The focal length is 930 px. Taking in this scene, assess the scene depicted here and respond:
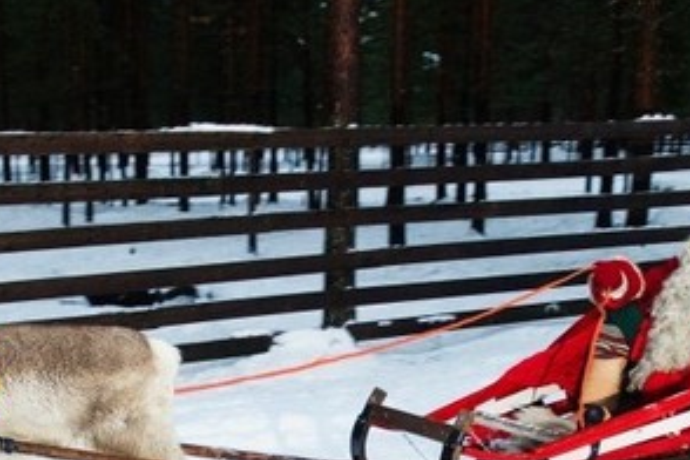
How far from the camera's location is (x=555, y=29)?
4017cm

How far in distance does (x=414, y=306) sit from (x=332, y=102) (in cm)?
299

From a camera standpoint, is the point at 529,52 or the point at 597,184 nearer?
the point at 597,184

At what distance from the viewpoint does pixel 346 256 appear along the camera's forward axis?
27.9ft

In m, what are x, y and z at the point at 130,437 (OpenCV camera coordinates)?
(-0.95, 0.92, 4.06)

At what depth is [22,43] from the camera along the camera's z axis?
34.3 m

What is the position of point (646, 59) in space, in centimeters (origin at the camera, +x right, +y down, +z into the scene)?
(466, -264, 1509)

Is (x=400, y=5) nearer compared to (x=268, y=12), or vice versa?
(x=400, y=5)

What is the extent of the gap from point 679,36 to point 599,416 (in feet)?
109

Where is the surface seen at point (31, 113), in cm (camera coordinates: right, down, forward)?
(-1358, -504, 3962)

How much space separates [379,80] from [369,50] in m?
4.09

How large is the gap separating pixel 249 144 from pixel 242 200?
12462 mm

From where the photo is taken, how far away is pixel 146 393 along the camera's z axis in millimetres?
4090

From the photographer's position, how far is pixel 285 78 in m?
50.9

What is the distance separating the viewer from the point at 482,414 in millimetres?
4675

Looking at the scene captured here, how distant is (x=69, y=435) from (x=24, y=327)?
20.9 inches

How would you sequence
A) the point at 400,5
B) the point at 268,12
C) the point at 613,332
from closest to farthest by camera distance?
the point at 613,332 < the point at 400,5 < the point at 268,12

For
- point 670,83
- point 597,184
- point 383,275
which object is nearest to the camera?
point 383,275

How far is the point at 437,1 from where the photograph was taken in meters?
33.9

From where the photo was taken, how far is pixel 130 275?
286 inches

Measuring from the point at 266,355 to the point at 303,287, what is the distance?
4366mm

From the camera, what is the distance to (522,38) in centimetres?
4598

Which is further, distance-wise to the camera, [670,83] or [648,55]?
[670,83]
